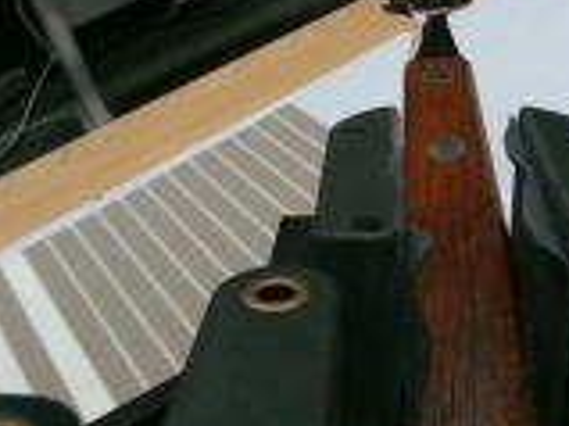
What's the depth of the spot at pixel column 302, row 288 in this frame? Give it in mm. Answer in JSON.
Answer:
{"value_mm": 75}
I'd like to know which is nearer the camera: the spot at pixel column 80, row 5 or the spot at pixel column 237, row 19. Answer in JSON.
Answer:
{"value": "spot at pixel column 80, row 5"}
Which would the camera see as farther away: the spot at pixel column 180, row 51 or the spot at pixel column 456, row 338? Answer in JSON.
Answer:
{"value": "spot at pixel column 180, row 51"}
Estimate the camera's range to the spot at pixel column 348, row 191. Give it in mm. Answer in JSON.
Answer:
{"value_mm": 87}
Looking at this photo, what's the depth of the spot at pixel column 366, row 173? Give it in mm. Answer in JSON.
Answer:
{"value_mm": 90}
